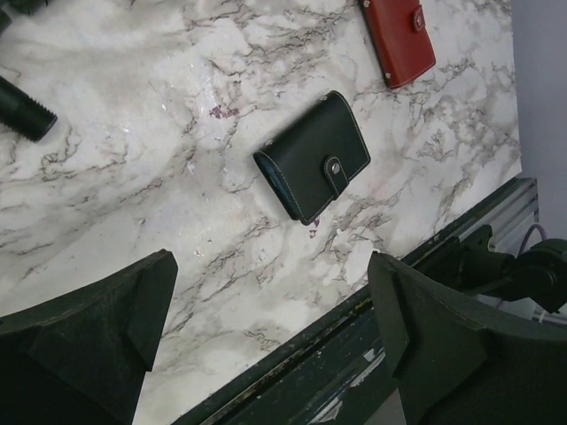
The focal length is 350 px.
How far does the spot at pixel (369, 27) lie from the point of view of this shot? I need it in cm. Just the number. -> 35.3
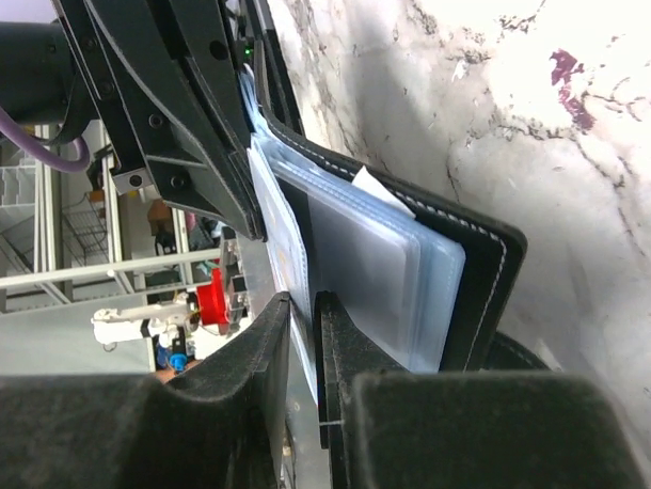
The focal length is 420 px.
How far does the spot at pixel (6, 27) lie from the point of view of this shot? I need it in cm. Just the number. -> 21.8
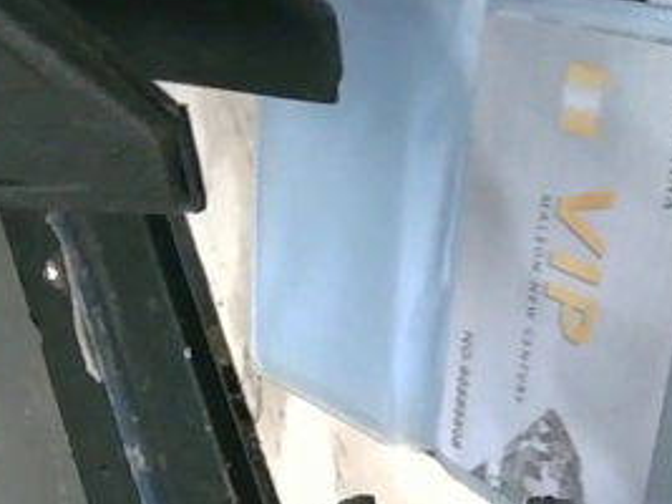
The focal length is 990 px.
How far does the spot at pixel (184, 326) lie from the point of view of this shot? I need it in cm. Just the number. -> 32.8
